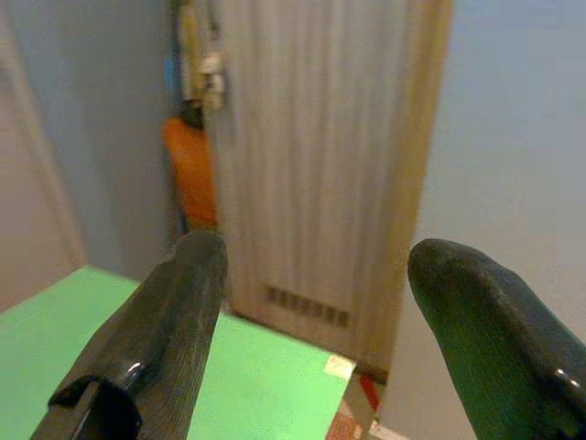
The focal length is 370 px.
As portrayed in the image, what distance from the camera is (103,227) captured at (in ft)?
3.390

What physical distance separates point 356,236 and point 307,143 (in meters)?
0.235

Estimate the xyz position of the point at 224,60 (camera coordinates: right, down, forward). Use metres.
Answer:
(-0.157, -0.353, 0.804)

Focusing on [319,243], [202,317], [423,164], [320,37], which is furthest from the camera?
[319,243]

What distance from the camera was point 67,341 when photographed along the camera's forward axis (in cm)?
44.7

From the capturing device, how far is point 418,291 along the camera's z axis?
0.319ft

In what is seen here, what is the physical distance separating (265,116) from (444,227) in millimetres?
451

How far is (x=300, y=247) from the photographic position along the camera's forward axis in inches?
36.05

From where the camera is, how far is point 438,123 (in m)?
0.517

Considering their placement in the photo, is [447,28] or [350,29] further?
[350,29]

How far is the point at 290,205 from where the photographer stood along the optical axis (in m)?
0.881

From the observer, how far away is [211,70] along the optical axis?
80.1 cm

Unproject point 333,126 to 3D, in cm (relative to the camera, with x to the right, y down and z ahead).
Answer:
(7.5, -19.5, 76.0)

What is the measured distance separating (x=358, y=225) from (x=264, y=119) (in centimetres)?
31.2

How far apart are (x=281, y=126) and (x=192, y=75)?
464 millimetres

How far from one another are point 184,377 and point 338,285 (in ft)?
2.825

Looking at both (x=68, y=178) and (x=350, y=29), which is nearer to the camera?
(x=350, y=29)

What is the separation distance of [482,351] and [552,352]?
0.013 metres

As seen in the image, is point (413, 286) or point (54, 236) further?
point (54, 236)

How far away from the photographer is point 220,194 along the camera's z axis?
95.9 centimetres

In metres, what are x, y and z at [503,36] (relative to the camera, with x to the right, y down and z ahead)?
(0.245, -0.223, 0.441)

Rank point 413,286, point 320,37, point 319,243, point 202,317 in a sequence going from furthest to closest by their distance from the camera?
point 319,243, point 320,37, point 413,286, point 202,317

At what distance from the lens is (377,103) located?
70.1cm
